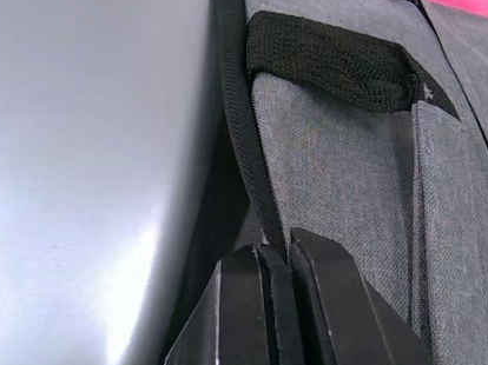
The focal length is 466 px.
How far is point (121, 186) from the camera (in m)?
0.12
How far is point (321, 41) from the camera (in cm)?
13.1
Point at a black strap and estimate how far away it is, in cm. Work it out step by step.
Pixel: (333, 59)
Edges: (247, 39), (416, 87)
Apparent size = sqrt((416 - 247)^2 + (87 - 39)^2) = 176 px
Physical size ≈ 5.0 cm
Depth = focal length * physical size / apparent size = 466 * 5.0 / 176 = 13.2 cm
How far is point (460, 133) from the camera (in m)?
0.13
